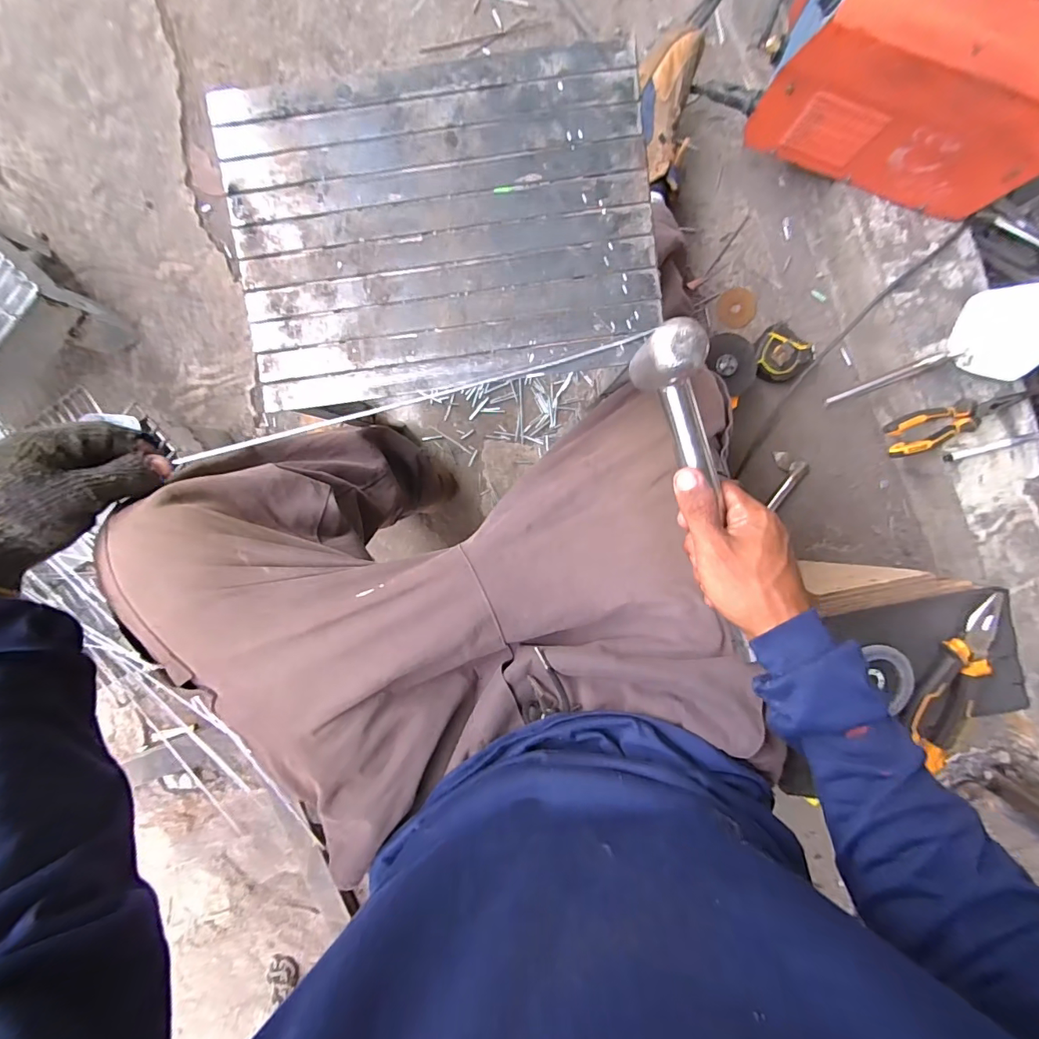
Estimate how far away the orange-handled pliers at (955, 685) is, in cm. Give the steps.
Edge pixels: (1002, 591), (923, 751)
Real span across the view ≈ 18.7 cm
Span in the image = √((1002 − 923)² + (751 − 591)²) = 178 px
Focal length ≈ 470 px
Distance from the camera = focal length × real span ÷ span in the image = 470 × 18.7 ÷ 178 = 49.4 cm
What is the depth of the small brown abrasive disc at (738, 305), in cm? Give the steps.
Edge pixels: (737, 287), (736, 329)
Real span across the view ≈ 7.0 cm
Span in the image = √((737 − 736)² + (329 − 287)²) = 42 px
Distance from the camera = focal length × real span ÷ span in the image = 470 × 7.0 ÷ 42 = 78.3 cm
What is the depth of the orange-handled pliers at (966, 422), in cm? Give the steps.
Edge pixels: (884, 434), (1035, 395)
Real span across the view ≈ 22.4 cm
Span in the image = √((1035 − 884)² + (434 − 395)²) = 156 px
Distance from the camera = focal length × real span ÷ span in the image = 470 × 22.4 ÷ 156 = 67.5 cm
